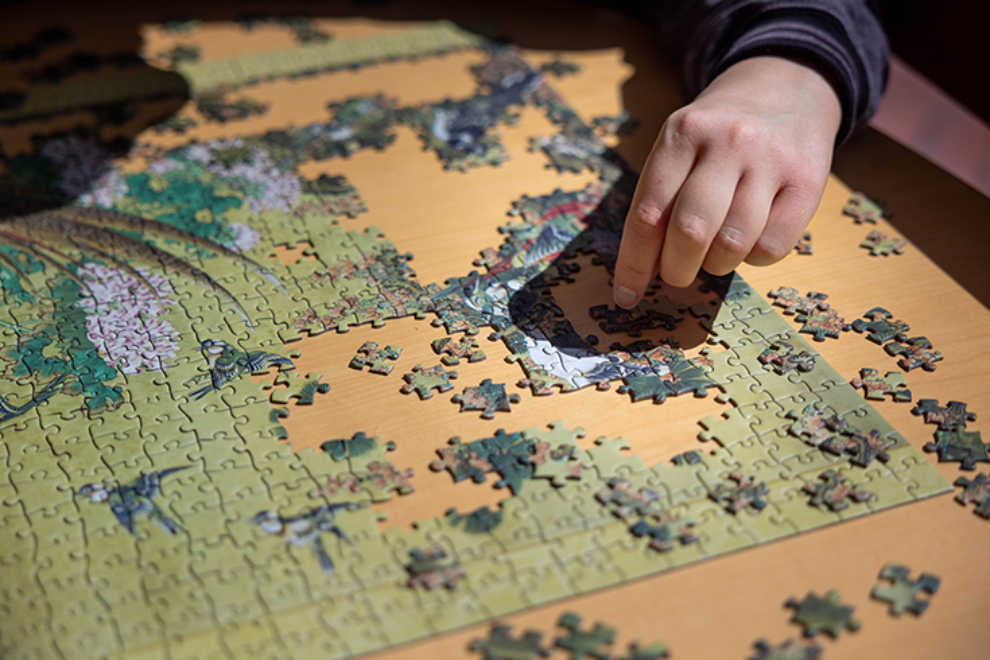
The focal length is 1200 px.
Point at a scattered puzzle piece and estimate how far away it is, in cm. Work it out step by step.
Position in the image: (904, 589)
Edge pixels: (873, 587), (934, 593)
Span in pixels = √((934 - 873)² + (593 - 587)²) = 61 px
Actual span ≈ 2.2 cm
Distance = focal length · actual span / span in pixels = 1200 · 2.2 / 61 = 43.3 cm
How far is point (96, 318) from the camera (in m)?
0.527
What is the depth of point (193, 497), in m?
0.454
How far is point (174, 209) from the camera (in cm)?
59.3
